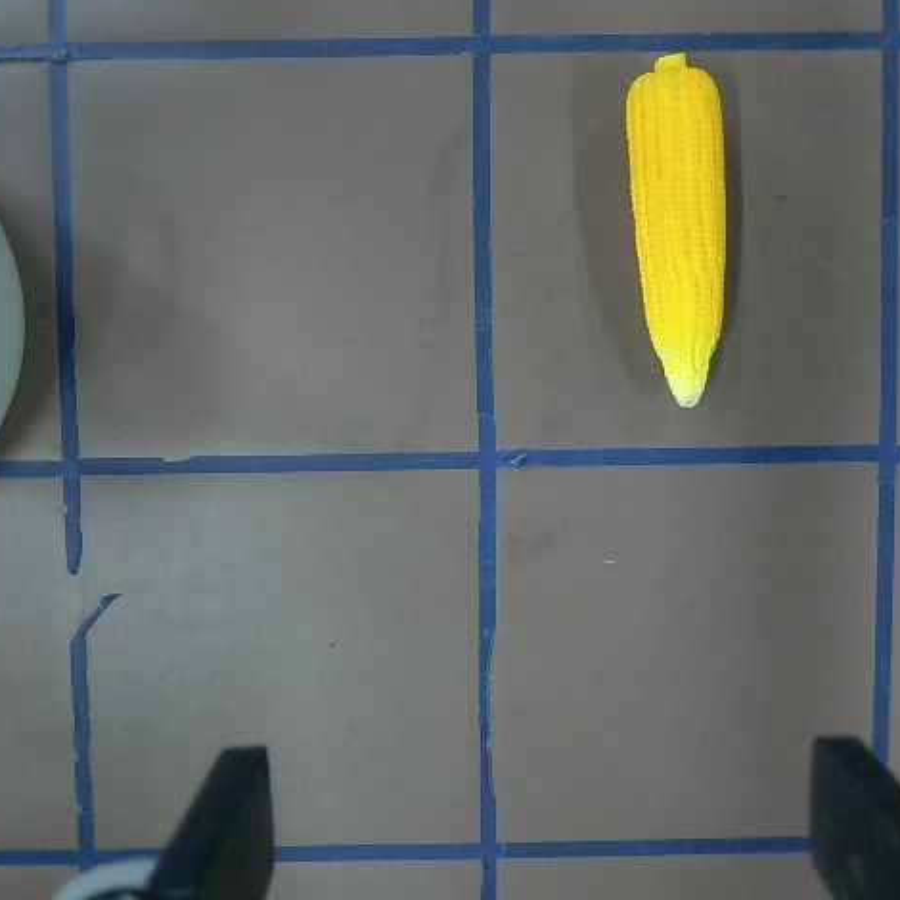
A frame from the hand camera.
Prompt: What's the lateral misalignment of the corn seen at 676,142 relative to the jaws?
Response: 0.095m to the right, roughly.

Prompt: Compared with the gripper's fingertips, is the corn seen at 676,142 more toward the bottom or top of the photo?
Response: The corn seen at 676,142 is closer to the top edge than the gripper's fingertips.

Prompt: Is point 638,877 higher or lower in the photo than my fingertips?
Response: Point 638,877 is lower in the photo.

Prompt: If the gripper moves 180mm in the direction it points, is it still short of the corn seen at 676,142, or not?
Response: Yes.

